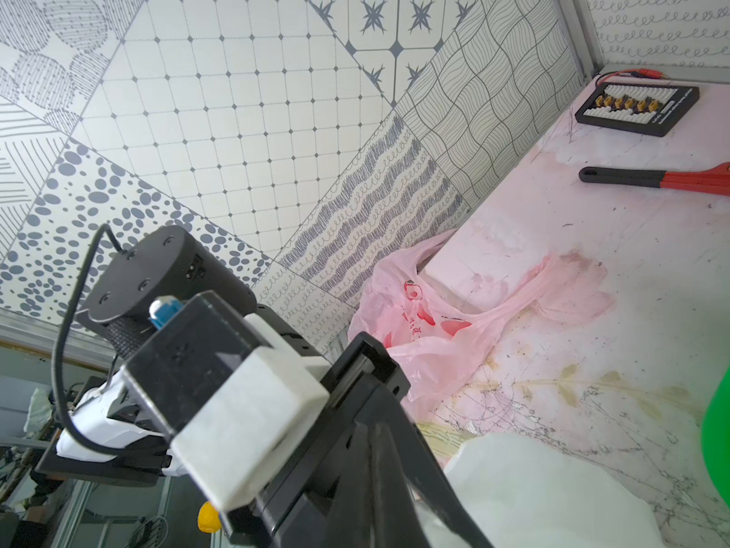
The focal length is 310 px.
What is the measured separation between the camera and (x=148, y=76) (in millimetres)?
417

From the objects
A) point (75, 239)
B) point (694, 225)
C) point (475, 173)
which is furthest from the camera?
point (475, 173)

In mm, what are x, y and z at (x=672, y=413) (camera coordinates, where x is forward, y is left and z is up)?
(323, -326, -138)

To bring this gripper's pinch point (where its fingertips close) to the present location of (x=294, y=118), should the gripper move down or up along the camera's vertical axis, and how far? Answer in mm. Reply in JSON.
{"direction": "up", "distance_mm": 287}

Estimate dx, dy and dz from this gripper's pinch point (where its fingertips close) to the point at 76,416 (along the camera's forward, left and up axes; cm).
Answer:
(18.1, 25.8, -7.0)

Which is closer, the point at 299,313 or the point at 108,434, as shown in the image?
the point at 108,434

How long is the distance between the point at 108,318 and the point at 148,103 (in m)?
0.42

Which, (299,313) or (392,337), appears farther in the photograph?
(299,313)

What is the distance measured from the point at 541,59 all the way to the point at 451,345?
542mm

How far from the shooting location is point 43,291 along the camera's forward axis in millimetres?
526

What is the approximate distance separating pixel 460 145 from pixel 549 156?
0.536ft

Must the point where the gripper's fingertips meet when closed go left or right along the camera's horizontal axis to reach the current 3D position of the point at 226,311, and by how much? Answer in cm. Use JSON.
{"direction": "left", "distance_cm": 4.2}

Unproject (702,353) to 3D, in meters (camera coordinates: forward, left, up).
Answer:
(0.326, -0.362, -0.079)

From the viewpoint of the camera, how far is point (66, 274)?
0.52 meters

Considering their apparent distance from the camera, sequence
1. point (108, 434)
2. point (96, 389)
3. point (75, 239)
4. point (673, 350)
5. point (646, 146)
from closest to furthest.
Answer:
point (108, 434) < point (96, 389) < point (673, 350) < point (646, 146) < point (75, 239)

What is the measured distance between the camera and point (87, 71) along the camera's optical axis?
0.40 metres

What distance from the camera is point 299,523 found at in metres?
0.12

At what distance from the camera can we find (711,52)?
1.425ft

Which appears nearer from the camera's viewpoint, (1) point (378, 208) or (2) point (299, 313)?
(1) point (378, 208)

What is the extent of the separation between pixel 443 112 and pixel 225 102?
377mm

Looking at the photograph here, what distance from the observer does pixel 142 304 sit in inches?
5.79

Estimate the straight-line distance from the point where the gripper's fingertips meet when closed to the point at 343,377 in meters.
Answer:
0.06

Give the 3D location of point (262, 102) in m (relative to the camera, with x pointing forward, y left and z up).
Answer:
(0.473, 0.159, 0.250)

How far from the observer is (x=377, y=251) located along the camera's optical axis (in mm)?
685

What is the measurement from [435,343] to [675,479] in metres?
0.27

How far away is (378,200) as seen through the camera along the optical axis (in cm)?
62.0
